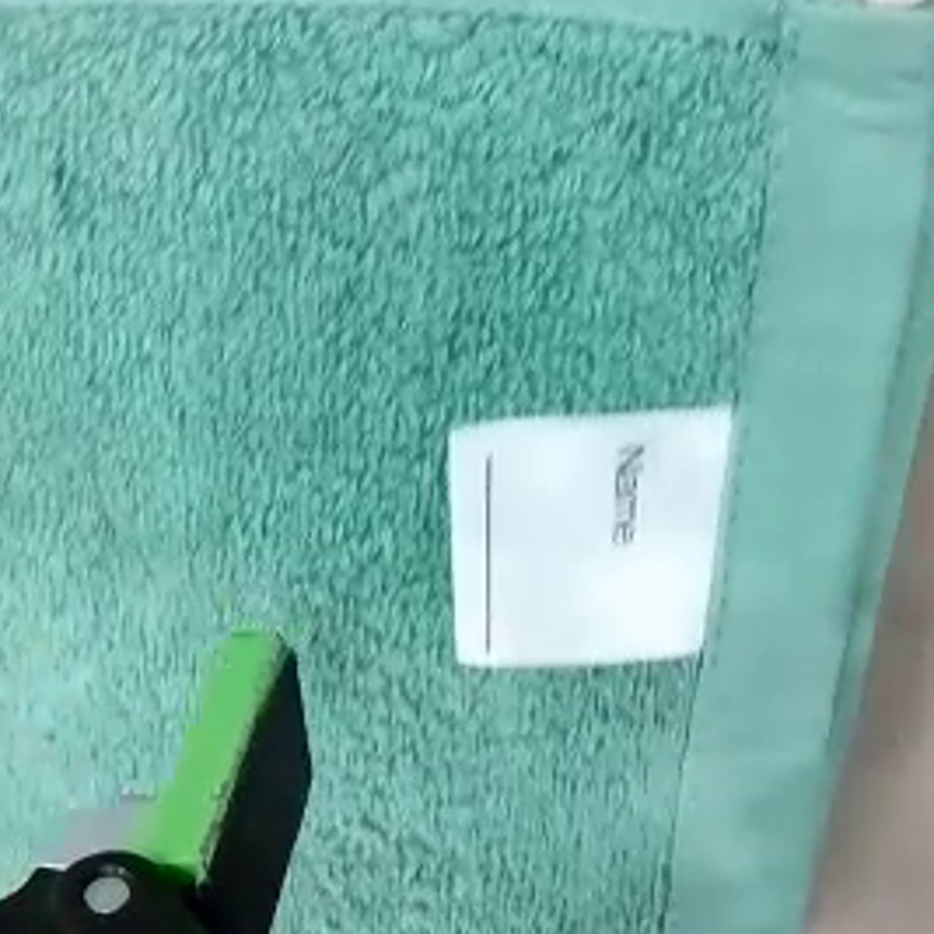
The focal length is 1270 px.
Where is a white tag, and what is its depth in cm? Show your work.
Position in the image: (589, 519)
Endpoints: (452, 545), (717, 533)
Size in pixels = √((717 − 452)² + (545 − 533)²) = 265 px
Physical size ≈ 3.2 cm
Distance = focal length × physical size / size in pixels = 1270 × 3.2 / 265 = 15.3 cm
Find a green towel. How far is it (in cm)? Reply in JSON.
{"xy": [43, 204], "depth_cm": 13.8}
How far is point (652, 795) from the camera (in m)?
0.16
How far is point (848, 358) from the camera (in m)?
0.14
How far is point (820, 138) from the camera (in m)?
0.13
